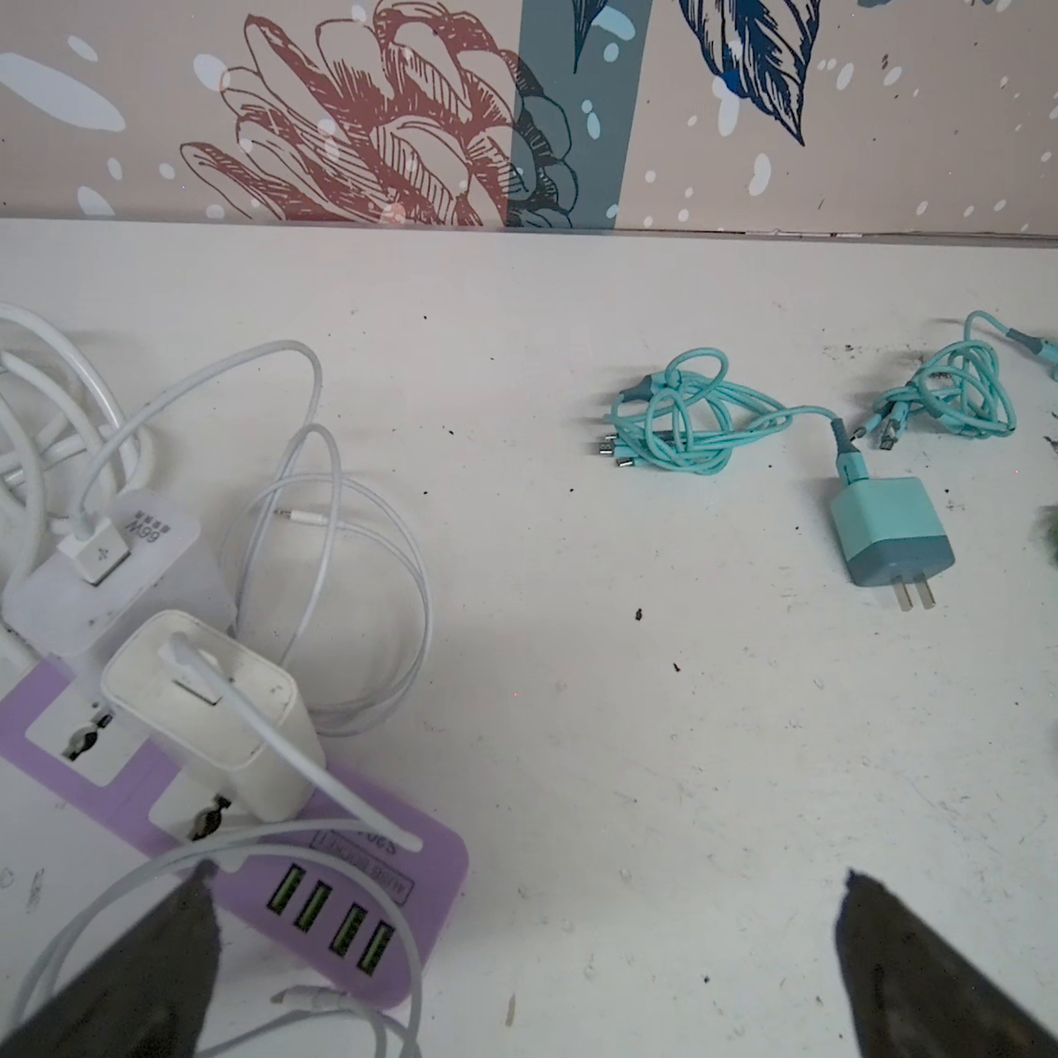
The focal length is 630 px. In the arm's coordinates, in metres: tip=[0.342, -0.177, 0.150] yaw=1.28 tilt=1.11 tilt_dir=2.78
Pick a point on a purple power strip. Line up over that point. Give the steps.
Purple power strip: at (299, 899)
Spot straight below the gripper: (461, 978)
Error right in the image ≈ -0.051 m
Error up in the image ≈ 0.016 m
Image right, in the arm's axes = (cos(yaw), sin(yaw)) = (cos(1.28), sin(1.28)) = (0.287, 0.958)
Image up, in the arm's axes = (-sin(yaw), cos(yaw)) = (-0.958, 0.287)
Move = error right × image right + error up × image up = -0.051 × (0.287, 0.958) + 0.016 × (-0.958, 0.287) = (-0.030, -0.044) m
New position = tip + move = (0.342, -0.177) + (-0.030, -0.044) = (0.312, -0.221) m
Distance to move = √((-0.030)² + (-0.044)²) = 0.053 m
Lined up already (within 0.02 m)? 0.053 ≥ 0.02, so no
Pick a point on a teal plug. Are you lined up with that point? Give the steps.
Teal plug: at (883, 515)
Spot straight below the gripper: (461, 978)
Error right in the image ≈ 0.191 m
Error up in the image ≈ 0.176 m
Image right, in the arm's axes = (cos(yaw), sin(yaw)) = (cos(1.28), sin(1.28)) = (0.287, 0.958)
Image up, in the arm's axes = (-sin(yaw), cos(yaw)) = (-0.958, 0.287)
Move = error right × image right + error up × image up = 0.191 × (0.287, 0.958) + 0.176 × (-0.958, 0.287) = (-0.114, 0.233) m
New position = tip + move = (0.342, -0.177) + (-0.114, 0.233) = (0.228, 0.056) m
Distance to move = √((-0.114)² + 0.233²) = 0.259 m
Lined up (within 0.02 m)? 0.259 ≥ 0.02, so no
